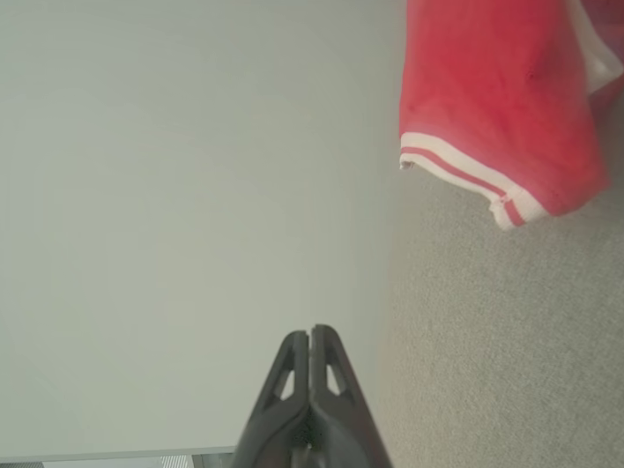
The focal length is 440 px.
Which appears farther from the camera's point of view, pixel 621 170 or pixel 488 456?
pixel 488 456

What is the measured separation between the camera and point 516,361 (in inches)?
8.67

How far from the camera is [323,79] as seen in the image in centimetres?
74.0

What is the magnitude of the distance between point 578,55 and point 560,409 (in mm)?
145

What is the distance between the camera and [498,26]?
156 millimetres

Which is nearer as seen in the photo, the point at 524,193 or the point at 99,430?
the point at 524,193

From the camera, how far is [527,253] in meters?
0.21

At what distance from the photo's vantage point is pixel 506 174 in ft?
0.56

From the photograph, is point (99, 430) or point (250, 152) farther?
point (99, 430)

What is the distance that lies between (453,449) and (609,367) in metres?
0.15

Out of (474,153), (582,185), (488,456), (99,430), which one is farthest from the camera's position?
(99,430)

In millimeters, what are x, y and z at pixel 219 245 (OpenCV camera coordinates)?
(-169, 22, 785)

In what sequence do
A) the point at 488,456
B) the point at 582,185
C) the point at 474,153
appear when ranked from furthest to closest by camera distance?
the point at 488,456, the point at 474,153, the point at 582,185

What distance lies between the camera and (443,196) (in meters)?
0.32

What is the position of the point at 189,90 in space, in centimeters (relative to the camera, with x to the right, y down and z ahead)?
(-19.8, -22.7, 73.3)

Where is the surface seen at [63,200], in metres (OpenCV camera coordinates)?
(-0.410, -0.054, 0.724)

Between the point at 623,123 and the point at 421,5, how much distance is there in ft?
0.31

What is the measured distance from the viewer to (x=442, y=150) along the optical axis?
202 millimetres

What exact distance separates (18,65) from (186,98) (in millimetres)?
248

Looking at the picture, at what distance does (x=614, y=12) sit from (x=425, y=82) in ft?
0.26

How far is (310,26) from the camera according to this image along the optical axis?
2.341 feet

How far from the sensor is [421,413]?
341 mm

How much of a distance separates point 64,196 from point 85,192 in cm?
3.3
